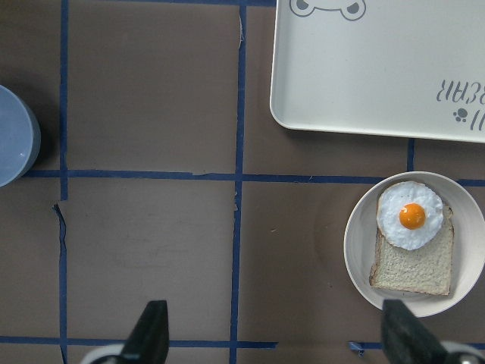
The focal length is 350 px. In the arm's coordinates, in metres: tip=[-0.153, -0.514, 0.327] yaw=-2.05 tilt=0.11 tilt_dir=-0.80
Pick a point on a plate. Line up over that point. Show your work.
Plate: pixel (468, 224)
Going straight down, the gripper lands at: (247, 222)
Error right in the image ~ 0.300 m
Error up in the image ~ -0.007 m
Image right, in the arm's axes = (cos(yaw), sin(yaw)) = (cos(-2.05), sin(-2.05)) = (-0.461, -0.887)
Image up, in the arm's axes = (-sin(yaw), cos(yaw)) = (0.887, -0.461)
Move = error right * image right + error up * image up = 0.300 * (-0.461, -0.887) + (-0.007) * (0.887, -0.461) = (-0.145, -0.263) m
New position = tip + move = (-0.153, -0.514) + (-0.145, -0.263) = (-0.298, -0.777) m
Distance to move = sqrt((-0.145)**2 + (-0.263)**2) = 0.300 m
Already lined up (within 0.02 m)? 0.300 >= 0.02, so no
